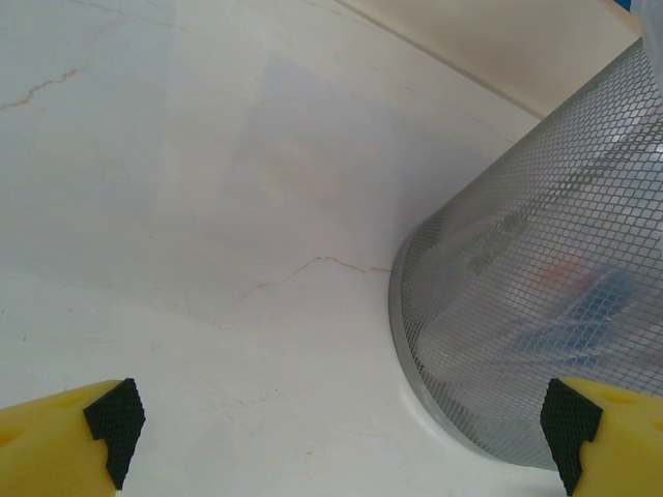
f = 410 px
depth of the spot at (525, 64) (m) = 0.489
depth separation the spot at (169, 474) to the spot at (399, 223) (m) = 0.135
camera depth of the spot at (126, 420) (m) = 0.090
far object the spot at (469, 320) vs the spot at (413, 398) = spot at (413, 398)
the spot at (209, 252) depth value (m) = 0.266
